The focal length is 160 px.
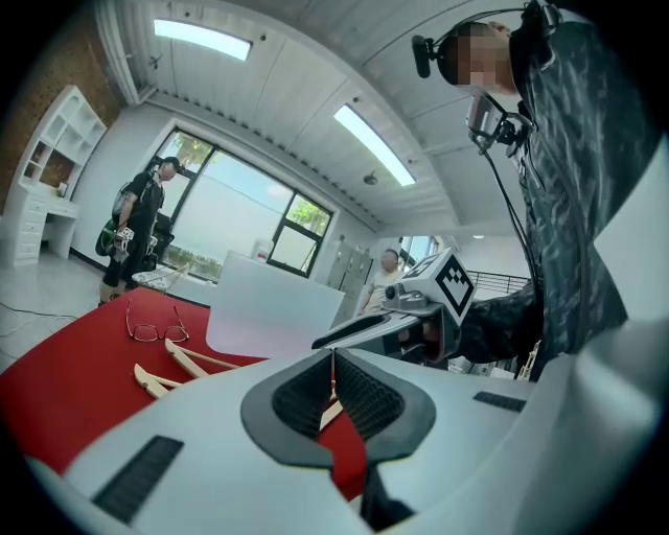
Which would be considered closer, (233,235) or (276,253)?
(233,235)

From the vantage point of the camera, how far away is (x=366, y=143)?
1412 millimetres

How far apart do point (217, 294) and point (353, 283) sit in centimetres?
290.3

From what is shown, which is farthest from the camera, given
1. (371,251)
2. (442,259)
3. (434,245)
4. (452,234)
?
(434,245)

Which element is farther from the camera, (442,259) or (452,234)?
(452,234)

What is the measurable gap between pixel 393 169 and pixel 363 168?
2.622 feet

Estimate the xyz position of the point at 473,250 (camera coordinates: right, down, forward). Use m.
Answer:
(6.389, -0.846, 5.941)

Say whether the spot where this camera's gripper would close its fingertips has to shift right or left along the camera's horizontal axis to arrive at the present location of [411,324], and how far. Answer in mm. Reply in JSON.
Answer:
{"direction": "right", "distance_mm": 67}

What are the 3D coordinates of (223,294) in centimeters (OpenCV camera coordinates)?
(-24.1, 5.6, 29.7)

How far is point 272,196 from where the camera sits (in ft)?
9.089

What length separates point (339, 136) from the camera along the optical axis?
5.833 ft

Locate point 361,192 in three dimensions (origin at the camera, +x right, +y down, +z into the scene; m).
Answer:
(0.513, -1.492, 2.910)

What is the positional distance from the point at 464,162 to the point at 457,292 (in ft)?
7.638

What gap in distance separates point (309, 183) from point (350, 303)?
248.8cm

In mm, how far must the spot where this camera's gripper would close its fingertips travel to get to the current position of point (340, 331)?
75

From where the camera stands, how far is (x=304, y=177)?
2.621 m

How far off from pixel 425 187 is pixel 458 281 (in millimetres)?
2690

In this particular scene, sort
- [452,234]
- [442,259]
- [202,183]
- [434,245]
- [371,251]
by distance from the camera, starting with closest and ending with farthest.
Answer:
[442,259], [202,183], [452,234], [371,251], [434,245]

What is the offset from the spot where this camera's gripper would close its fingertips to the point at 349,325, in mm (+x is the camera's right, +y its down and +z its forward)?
(10, 17, 77)

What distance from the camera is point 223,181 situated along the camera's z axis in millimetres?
2234

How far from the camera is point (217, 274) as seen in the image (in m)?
2.440

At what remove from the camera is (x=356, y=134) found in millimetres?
1325

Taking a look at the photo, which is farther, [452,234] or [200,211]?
[452,234]

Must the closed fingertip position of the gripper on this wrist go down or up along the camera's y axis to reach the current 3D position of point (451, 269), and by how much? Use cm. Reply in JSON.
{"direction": "up", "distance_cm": 5.3}

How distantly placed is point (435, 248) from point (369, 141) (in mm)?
6364

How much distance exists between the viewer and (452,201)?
194.7cm

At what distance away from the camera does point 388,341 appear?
0.139 meters
